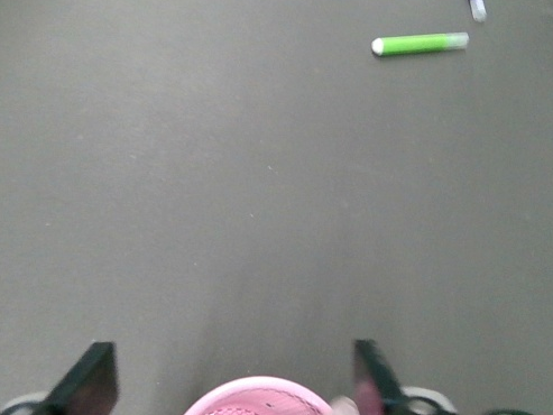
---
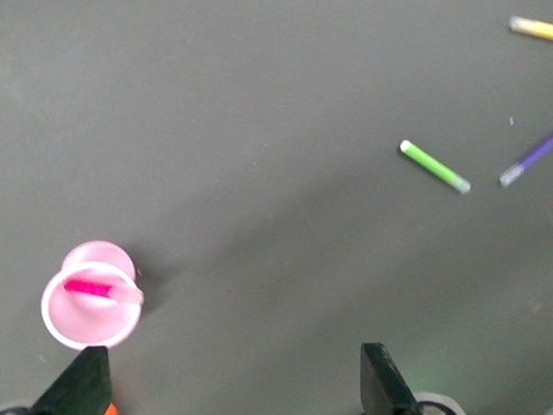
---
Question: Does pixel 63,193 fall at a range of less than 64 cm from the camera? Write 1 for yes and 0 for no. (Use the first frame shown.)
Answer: 1

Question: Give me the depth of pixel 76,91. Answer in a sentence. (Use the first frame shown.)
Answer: Its depth is about 36.7 cm.

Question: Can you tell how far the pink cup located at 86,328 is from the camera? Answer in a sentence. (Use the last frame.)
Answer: The pink cup located at 86,328 sits about 45.2 cm away.

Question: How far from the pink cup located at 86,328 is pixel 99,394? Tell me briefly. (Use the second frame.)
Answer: 34.8 cm or so.

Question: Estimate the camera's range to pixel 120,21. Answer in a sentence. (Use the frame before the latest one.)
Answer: I'd say 42.0 cm.

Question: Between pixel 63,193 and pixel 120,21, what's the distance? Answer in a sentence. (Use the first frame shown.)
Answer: The distance is about 19.9 cm.

